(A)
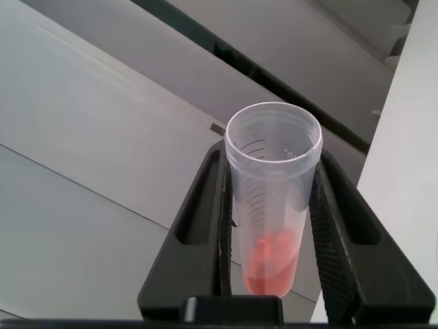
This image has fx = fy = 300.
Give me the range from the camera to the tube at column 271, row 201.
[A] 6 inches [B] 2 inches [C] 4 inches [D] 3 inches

C

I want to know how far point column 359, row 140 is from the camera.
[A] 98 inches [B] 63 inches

B

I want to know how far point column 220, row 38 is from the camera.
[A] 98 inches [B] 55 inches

B

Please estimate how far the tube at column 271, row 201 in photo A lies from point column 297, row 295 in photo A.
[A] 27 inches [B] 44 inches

B

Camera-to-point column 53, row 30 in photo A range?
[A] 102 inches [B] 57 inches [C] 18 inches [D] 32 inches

D

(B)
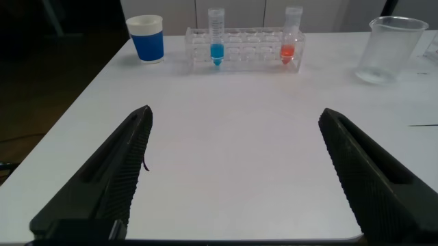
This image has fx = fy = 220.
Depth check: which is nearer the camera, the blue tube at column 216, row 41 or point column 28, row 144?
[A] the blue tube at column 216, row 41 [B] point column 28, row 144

A

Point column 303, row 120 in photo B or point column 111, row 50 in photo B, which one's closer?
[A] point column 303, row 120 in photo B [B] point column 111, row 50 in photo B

A

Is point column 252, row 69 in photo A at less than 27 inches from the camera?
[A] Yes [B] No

B

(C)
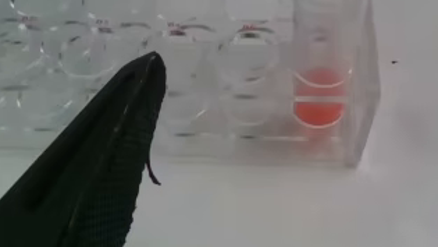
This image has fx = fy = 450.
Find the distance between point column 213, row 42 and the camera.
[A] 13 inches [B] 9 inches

B

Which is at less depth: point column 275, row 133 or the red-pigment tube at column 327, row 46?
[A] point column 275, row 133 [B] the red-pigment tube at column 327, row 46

B

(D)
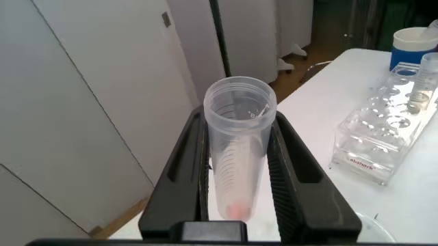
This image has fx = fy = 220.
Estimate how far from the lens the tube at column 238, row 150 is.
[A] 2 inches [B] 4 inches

B

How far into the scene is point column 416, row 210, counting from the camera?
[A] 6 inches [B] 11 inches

B

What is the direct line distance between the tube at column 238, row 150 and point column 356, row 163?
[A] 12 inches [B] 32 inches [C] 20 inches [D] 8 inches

A

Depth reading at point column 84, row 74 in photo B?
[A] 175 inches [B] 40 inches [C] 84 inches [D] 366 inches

C

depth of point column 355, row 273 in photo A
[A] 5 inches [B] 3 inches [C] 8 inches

B

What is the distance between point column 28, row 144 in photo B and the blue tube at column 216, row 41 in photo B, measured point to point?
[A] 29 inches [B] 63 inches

B

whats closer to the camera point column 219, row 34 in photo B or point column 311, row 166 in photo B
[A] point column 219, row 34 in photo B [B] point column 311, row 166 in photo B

B

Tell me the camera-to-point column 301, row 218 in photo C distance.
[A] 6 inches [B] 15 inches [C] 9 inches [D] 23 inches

C

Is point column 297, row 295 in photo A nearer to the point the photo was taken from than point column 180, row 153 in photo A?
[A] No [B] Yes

A

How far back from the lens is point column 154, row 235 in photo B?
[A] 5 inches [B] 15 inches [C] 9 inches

C

